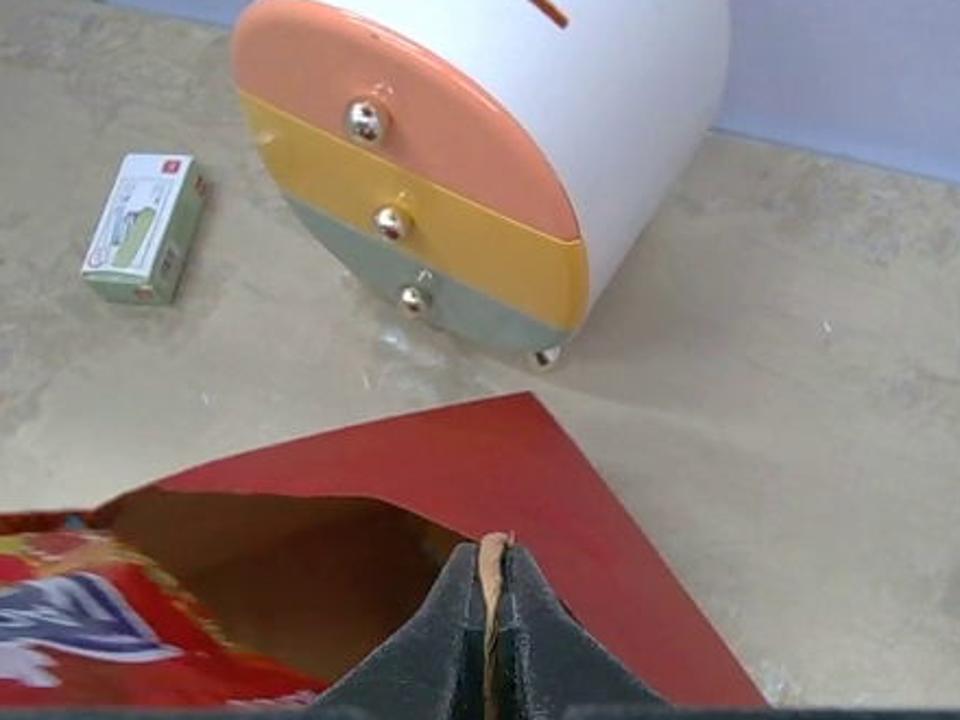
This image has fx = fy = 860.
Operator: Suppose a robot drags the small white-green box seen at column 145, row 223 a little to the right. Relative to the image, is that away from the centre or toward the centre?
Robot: toward the centre
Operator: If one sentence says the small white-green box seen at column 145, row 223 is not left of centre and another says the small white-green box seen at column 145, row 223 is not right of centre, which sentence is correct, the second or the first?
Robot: the second
